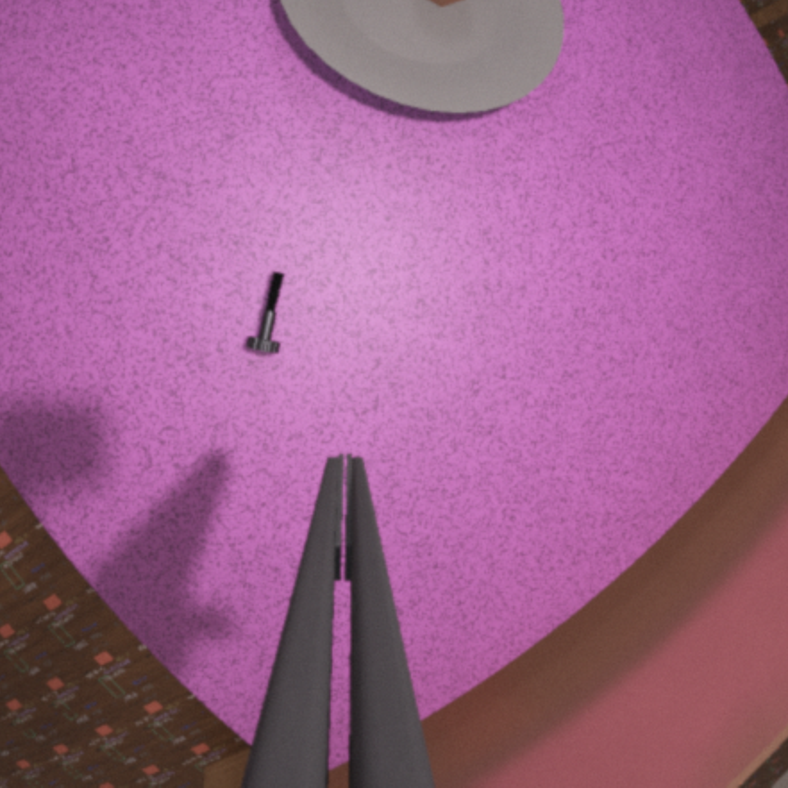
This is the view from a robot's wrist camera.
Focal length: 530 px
I want to know the distance between the gripper fingertips and the bolt near (x=268, y=318). Give it in centimeters.
Answer: 17
What is the fingertip distance to the plate near (x=417, y=34) in centimeters?
Answer: 30
Work out how far left or right the surface at (x=285, y=288) is from the claw. Give it in centimeters. Positive means right.
Answer: -4
left or right for the surface at (x=490, y=433)
Answer: right
Find the left/right offset of the surface at (x=629, y=108) relative to the tips of the gripper. Give it in centimeters. Count right as positive.
Answer: +22
